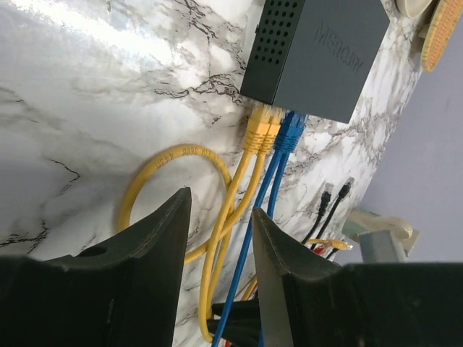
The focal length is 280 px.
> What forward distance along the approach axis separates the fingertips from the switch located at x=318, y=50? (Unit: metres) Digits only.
0.092
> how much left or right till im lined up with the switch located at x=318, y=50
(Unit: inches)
right: 2.4
